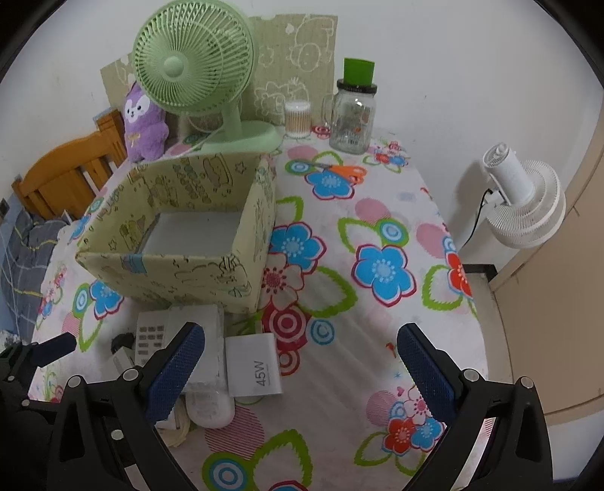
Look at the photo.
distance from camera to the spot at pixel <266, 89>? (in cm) About 41.9 cm.
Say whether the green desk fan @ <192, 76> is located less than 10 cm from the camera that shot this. No
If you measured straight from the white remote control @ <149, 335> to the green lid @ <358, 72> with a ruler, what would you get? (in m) My estimate is 0.460 m.
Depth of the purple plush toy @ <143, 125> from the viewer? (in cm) I'd estimate 36.5 cm.
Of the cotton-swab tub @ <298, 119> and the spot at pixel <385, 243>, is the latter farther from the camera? No
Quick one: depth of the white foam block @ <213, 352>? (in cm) Around 17.1 cm.
